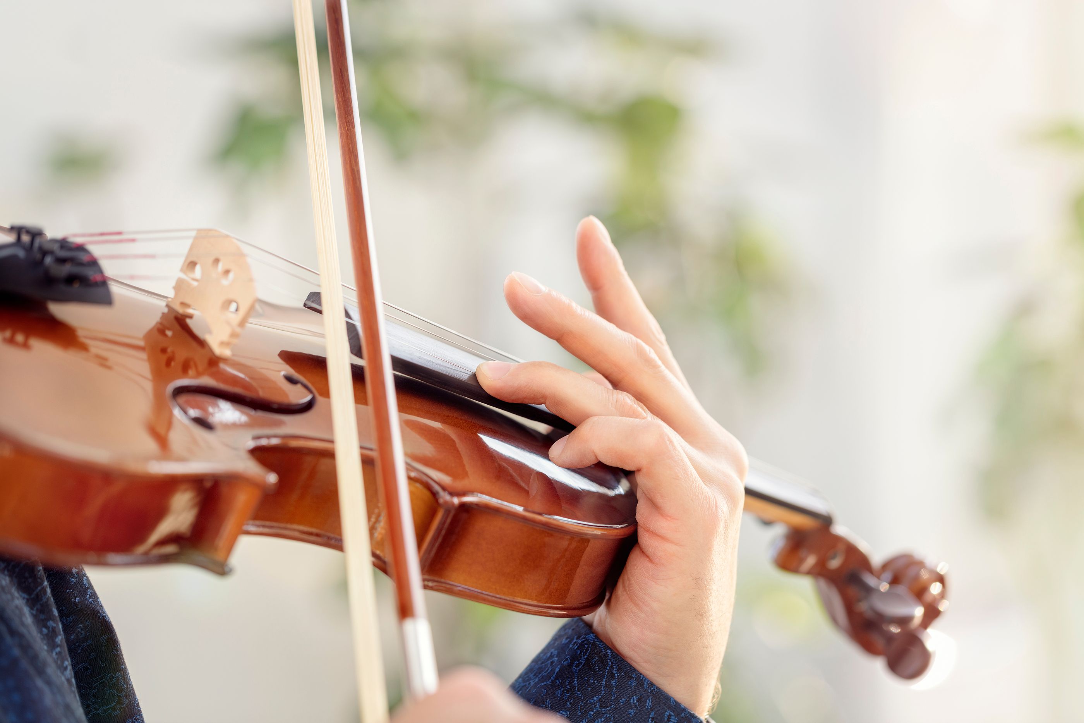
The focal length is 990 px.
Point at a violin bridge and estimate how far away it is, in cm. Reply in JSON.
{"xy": [216, 288], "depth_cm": 25.8}
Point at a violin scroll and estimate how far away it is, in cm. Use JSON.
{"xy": [872, 595], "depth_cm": 34.5}
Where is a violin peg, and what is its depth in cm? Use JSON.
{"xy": [919, 583], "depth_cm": 34.8}
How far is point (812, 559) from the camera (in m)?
0.345
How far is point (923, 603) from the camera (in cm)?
34.8
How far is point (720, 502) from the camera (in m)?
0.257
